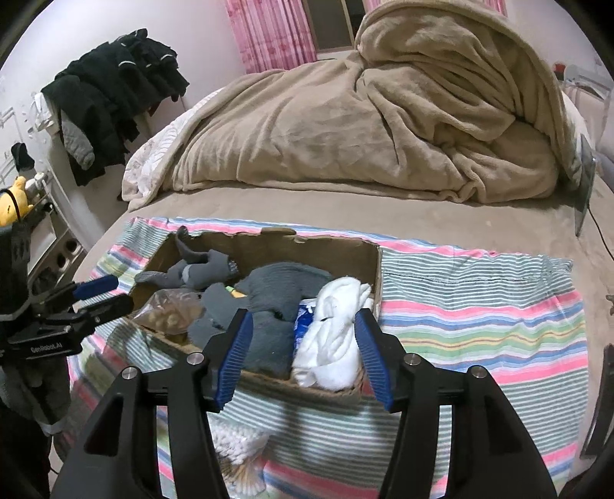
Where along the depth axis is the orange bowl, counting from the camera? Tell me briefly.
I can't find the orange bowl in this picture.

Locate a white sock roll and estimate the distance from the camera (cm).
334,338, 15.0 cm

Quick one: depth of the point at 289,212? Tell me briefly.
The point at 289,212 sits about 40.7 cm away.

Point to a blue packet, then give the depth in cm.
304,317, 19.8 cm

